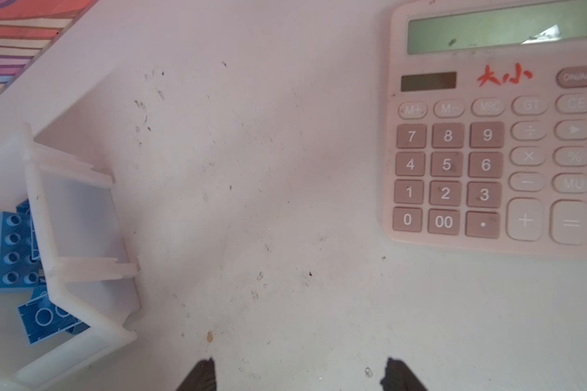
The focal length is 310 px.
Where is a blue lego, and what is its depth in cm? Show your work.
Location: (12, 273)
Endpoints: (14, 213), (14, 291)
Size in the image = 291 - 213 = 78 px
True size ≈ 6.5 cm
Distance = focal length × true size / size in the image = 310 × 6.5 / 78 = 25.8 cm
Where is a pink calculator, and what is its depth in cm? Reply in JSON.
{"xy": [500, 69], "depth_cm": 18.9}
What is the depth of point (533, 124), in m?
0.182
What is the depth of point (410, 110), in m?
0.206
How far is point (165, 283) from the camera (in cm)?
27.7
